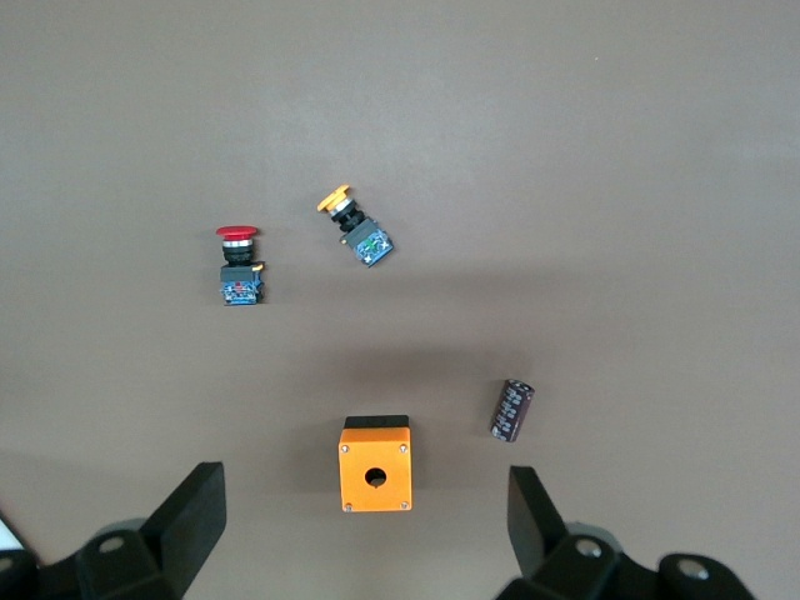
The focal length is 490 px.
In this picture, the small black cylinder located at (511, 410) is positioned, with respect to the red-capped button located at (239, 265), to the right.
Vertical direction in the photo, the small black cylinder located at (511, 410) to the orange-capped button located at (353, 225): up.
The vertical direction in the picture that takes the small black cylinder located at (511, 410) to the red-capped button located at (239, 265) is up.
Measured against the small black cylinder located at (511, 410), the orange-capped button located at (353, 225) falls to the left in the image.
